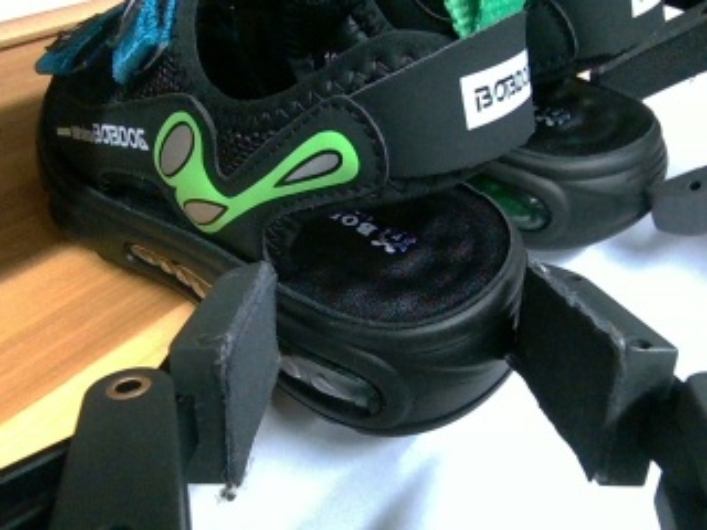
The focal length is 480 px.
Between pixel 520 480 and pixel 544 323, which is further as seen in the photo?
pixel 520 480

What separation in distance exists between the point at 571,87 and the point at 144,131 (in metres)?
0.140

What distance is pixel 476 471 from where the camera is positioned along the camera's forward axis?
0.419 ft

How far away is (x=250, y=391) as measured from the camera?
77mm

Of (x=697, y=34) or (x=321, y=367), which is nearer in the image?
(x=321, y=367)

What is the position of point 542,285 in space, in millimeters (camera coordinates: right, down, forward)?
(34, 4, 86)

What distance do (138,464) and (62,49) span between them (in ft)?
0.433

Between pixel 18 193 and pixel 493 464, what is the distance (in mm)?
182

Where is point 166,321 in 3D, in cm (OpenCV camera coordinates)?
(-5.3, 1.6, 13.7)

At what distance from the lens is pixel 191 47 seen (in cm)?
10.9

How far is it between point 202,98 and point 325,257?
0.155 feet

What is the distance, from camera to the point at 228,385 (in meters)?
0.067

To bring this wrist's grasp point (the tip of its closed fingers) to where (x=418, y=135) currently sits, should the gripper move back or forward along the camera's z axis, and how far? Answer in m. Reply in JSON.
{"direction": "back", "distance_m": 0.022}

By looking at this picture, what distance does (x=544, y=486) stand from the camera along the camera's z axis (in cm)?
12.7

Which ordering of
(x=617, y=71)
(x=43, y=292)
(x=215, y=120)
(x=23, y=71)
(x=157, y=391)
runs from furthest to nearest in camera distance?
(x=23, y=71) → (x=617, y=71) → (x=43, y=292) → (x=215, y=120) → (x=157, y=391)

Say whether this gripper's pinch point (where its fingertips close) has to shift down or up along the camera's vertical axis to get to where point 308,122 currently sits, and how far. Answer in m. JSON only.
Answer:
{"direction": "up", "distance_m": 0.036}

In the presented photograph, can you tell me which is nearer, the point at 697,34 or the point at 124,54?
the point at 124,54

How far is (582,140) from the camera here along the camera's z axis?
0.473ft

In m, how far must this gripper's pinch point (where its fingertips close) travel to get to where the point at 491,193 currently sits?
0.057

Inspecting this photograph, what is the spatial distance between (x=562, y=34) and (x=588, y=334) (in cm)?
12.3

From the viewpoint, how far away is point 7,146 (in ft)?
0.615

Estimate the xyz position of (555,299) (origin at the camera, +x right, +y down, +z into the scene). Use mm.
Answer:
(35, 6, 82)

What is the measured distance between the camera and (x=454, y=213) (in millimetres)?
104

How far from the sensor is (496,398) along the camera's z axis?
14.1cm

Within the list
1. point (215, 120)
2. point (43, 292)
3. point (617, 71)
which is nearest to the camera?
point (215, 120)

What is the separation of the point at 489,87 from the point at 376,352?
0.054 m

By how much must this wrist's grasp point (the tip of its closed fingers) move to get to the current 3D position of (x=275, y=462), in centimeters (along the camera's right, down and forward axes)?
(-3.1, 4.4, 1.1)
